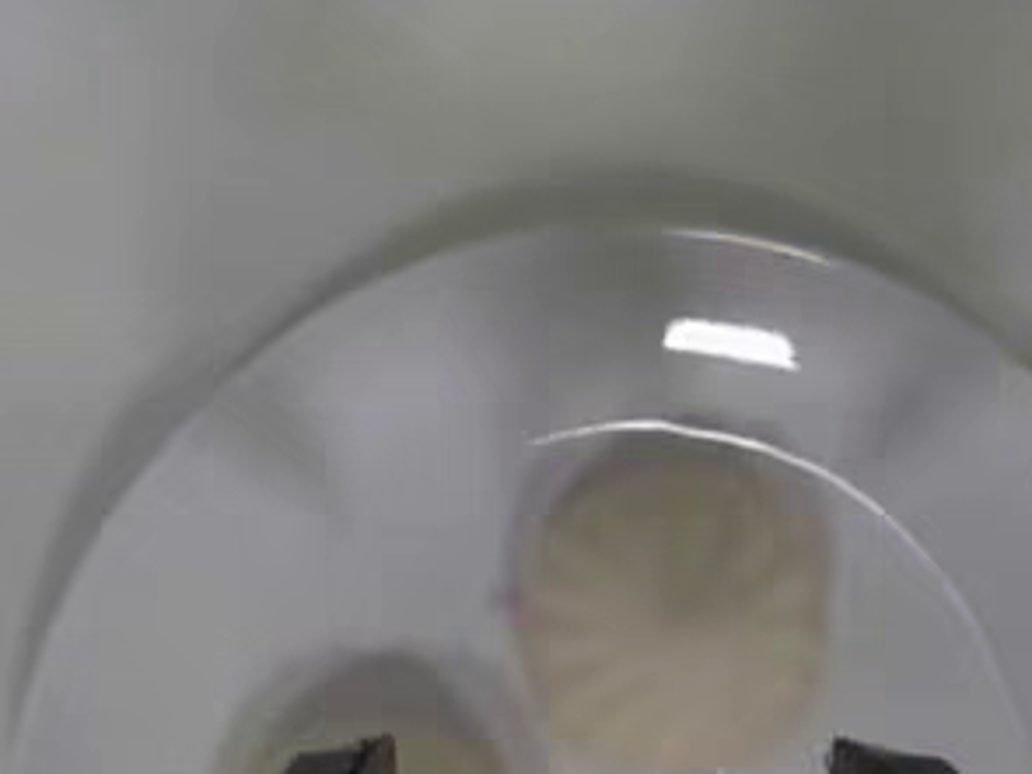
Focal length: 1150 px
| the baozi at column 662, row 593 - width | 0.086m |
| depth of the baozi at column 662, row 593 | 0.308m |
